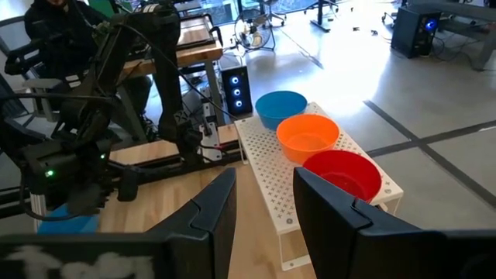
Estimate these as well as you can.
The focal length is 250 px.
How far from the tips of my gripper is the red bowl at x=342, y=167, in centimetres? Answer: 36.2 cm
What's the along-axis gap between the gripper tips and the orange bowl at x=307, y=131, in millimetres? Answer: 398 mm
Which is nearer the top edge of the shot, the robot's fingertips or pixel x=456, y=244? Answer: the robot's fingertips
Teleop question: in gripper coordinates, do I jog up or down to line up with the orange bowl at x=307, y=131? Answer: down
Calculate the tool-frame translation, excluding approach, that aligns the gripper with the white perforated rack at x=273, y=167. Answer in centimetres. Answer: 4.0 cm to the right and 16.9 cm down
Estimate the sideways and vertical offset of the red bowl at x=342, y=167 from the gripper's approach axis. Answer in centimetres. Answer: 15.4 cm to the right and 14.5 cm down
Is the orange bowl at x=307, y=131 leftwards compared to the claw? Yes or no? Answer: no
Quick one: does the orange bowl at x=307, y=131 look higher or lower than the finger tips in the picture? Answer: higher
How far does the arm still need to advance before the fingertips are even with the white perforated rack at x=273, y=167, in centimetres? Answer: 34.1 cm
